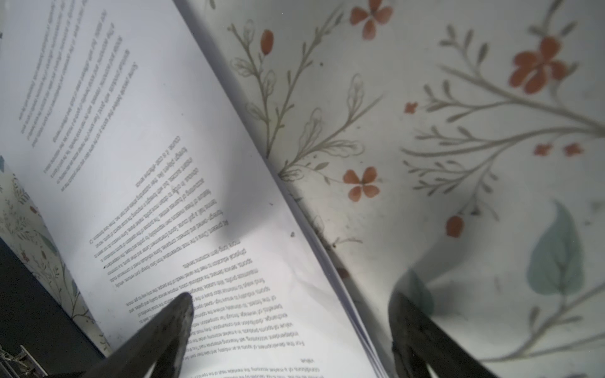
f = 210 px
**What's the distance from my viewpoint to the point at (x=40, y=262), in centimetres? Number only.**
22.4

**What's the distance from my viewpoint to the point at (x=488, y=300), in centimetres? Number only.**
8.1

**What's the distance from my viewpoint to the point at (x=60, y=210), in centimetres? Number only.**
17.5

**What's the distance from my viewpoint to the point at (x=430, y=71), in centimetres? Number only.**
6.9

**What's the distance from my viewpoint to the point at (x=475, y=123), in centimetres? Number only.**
6.8

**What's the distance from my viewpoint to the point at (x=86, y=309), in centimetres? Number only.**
21.5

